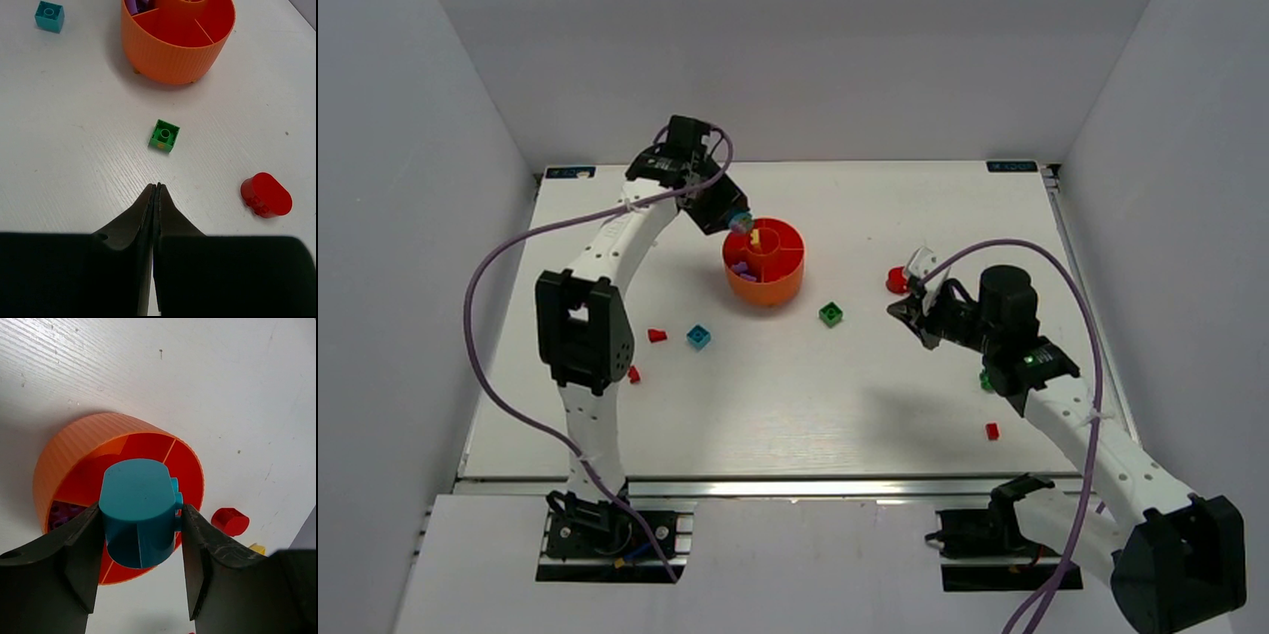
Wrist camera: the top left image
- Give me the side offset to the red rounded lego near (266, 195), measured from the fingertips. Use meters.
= 0.133 to the right
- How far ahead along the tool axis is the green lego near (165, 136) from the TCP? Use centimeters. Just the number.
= 16.9
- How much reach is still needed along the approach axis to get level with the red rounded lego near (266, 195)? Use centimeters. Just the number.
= 9.6
